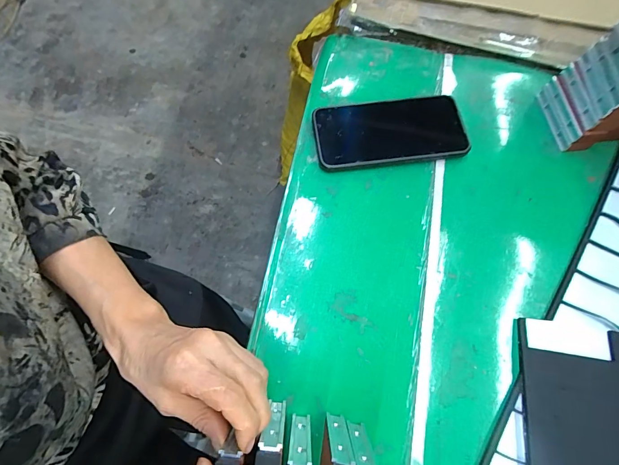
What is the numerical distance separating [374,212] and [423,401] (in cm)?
17.7

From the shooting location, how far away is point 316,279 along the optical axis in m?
0.339

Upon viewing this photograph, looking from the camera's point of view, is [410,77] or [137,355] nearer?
[137,355]

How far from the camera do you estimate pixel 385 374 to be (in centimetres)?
31.1

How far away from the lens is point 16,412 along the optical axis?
17.8cm

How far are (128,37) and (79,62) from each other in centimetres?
19.0

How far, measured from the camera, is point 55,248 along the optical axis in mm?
276

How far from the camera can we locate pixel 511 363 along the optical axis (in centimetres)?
32.0

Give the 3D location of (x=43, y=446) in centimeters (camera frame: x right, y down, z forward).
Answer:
(-15.9, 12.7, 21.3)

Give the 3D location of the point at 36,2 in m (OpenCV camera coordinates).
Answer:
(-1.050, -0.885, 1.372)

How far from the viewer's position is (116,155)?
1147 mm

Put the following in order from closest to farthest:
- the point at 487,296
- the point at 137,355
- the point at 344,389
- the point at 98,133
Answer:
the point at 137,355 → the point at 344,389 → the point at 487,296 → the point at 98,133

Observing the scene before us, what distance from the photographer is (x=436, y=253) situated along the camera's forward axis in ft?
1.164

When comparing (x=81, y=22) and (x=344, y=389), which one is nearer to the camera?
(x=344, y=389)

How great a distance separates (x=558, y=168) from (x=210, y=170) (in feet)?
3.190

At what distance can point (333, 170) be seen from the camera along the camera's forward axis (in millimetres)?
376

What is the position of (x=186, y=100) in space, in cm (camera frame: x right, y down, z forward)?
(-42.7, -45.9, 124.3)

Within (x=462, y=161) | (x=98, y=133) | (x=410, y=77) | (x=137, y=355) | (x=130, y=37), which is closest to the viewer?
(x=137, y=355)

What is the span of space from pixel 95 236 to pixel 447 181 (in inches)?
13.45

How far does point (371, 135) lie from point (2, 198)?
0.316 meters

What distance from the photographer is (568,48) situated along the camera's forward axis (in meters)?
0.463

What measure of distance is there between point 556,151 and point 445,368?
28.1 cm

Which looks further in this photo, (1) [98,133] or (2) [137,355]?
(1) [98,133]
